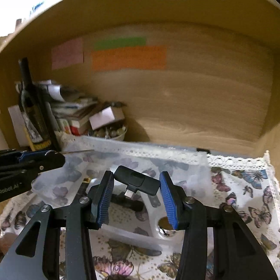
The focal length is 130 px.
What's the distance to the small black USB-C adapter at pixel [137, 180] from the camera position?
That's 11.5 cm.
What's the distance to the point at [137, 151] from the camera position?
That's 32.7 cm.
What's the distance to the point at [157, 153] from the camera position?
That's 31.7 cm.
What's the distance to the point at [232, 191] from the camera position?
That's 21.4 cm.
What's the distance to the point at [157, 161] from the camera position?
That's 30.0 cm.
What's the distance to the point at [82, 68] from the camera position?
That's 33.2 cm.
